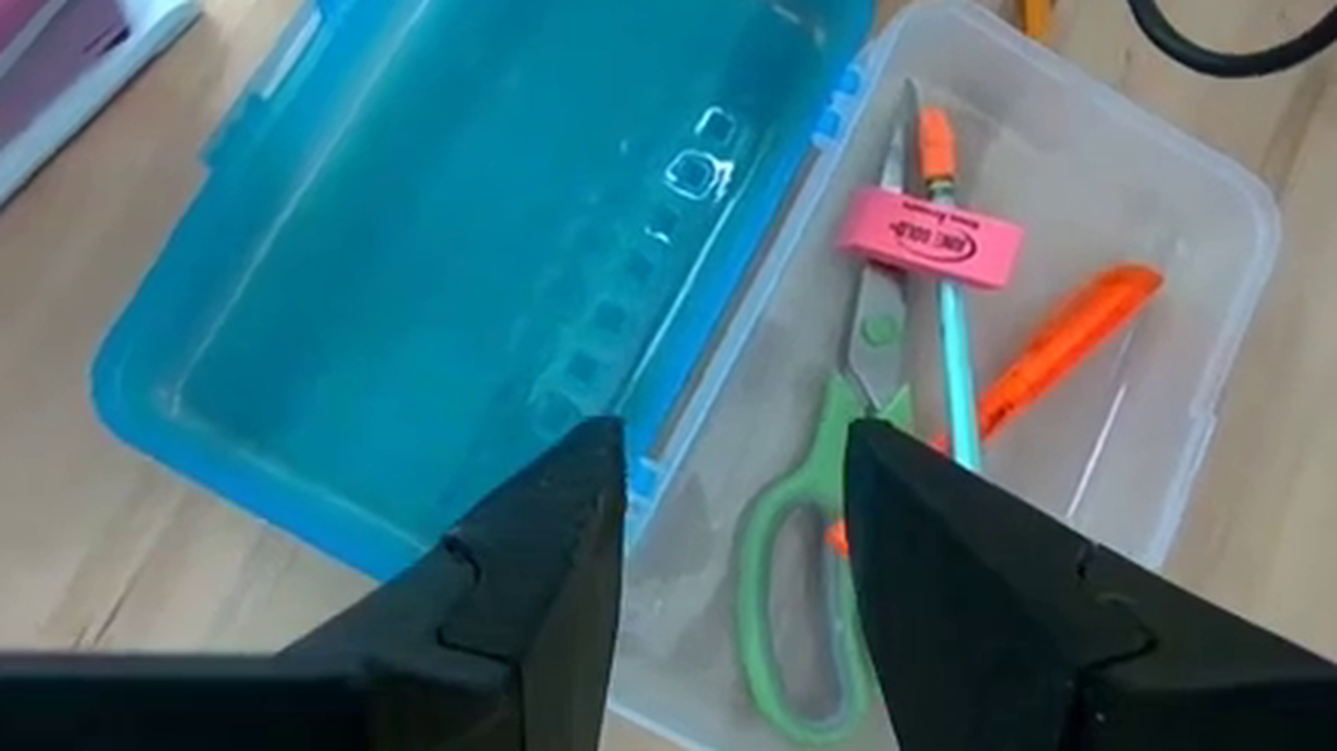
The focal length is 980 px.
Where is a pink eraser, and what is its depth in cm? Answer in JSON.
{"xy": [928, 233], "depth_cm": 29.5}
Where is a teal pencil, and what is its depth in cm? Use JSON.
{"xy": [952, 363], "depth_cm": 29.3}
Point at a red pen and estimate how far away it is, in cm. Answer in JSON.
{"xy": [1051, 339], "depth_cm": 30.3}
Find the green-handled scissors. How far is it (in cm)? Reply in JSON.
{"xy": [813, 577], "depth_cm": 29.1}
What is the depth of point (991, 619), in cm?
7.0
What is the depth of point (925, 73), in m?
0.314
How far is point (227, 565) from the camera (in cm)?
27.0
